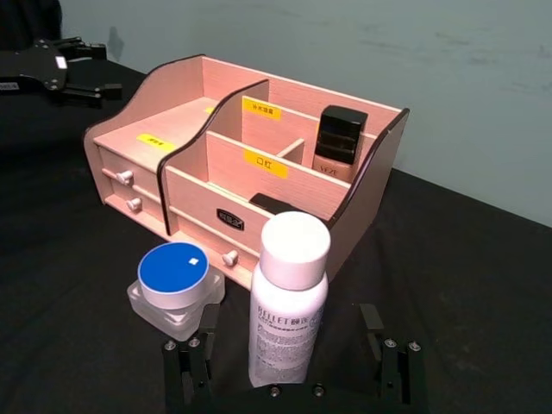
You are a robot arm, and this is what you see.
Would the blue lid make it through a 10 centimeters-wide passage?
yes
